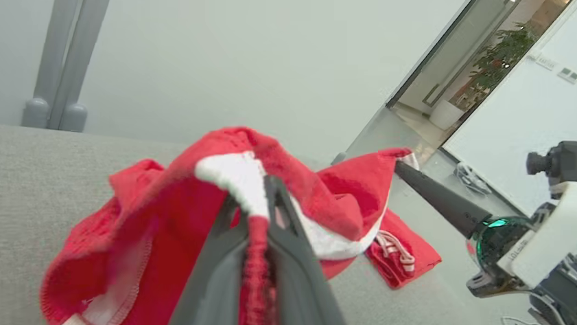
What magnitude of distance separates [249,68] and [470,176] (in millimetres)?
3293

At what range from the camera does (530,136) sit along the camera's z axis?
3427mm

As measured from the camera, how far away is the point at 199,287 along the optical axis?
0.208 feet

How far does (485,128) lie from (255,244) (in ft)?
13.733

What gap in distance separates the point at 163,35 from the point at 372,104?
775mm

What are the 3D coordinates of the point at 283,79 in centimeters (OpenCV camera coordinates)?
(-1.3, -21.7, 88.3)

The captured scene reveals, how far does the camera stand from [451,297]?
0.578 m

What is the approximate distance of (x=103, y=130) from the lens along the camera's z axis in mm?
678

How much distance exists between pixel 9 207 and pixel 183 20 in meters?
0.497

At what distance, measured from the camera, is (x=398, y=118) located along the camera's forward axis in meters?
4.461

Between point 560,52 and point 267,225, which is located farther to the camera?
point 560,52

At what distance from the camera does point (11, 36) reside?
0.476 metres

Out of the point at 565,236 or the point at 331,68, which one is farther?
the point at 331,68

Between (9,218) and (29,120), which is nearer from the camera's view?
(9,218)

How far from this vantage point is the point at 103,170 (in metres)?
0.333

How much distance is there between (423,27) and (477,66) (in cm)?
398.1

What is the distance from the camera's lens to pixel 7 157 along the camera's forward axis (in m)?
0.278

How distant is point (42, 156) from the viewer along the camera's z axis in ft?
0.997

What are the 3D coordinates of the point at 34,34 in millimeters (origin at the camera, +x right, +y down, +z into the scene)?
(-412, -210, 494)

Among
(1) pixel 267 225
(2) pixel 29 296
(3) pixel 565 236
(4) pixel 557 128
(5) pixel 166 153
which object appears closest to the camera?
(1) pixel 267 225

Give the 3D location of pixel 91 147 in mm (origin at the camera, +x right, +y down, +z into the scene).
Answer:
(-225, -18, 359)

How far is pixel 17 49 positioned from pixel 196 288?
0.638m

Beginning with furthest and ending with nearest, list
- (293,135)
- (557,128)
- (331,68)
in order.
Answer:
(557,128) → (293,135) → (331,68)
